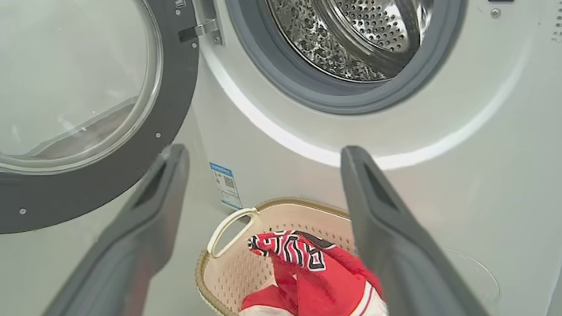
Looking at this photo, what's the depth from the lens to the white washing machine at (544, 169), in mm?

384

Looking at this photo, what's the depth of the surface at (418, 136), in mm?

465

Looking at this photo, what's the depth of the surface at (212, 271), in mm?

540

